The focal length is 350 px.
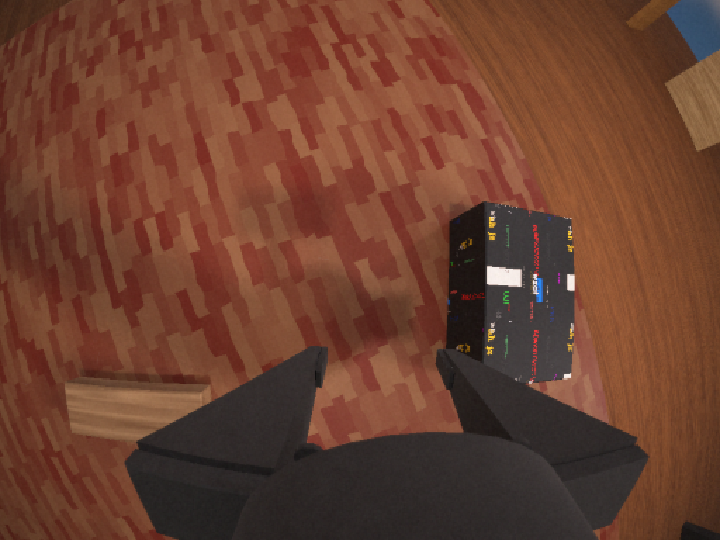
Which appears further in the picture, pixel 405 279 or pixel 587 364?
pixel 587 364

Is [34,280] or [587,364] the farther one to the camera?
[587,364]

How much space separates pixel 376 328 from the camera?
0.731ft

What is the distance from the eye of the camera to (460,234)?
222mm

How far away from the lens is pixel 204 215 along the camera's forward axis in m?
0.210

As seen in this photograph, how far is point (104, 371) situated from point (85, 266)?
75 millimetres

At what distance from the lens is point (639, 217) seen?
3.933 ft

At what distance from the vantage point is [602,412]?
9.96 inches

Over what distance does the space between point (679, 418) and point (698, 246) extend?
0.977 meters

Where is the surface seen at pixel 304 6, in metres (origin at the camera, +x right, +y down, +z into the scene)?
(-0.050, -0.236, 0.244)

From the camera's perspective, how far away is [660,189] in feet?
4.176

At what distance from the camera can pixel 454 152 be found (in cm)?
25.0

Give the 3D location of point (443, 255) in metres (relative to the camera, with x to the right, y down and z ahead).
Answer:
(0.059, -0.010, 0.238)

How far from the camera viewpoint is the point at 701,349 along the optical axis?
4.083 ft

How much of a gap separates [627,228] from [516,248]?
1.452 metres

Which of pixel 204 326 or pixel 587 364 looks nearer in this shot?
pixel 204 326

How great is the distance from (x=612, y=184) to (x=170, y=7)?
158.9 centimetres

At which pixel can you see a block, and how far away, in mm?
[130, 405], 164 mm

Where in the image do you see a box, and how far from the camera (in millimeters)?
(512, 291), 188 millimeters
